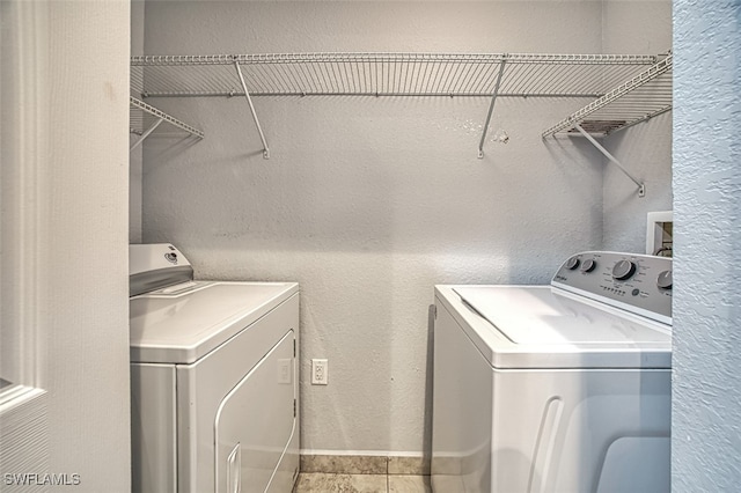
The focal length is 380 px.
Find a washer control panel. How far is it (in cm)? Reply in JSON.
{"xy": [621, 281], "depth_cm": 116.0}
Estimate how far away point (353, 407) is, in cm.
169.1
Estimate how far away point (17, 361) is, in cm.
58.1
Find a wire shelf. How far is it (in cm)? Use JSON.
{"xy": [386, 76], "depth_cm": 165.5}
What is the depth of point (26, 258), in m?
0.589
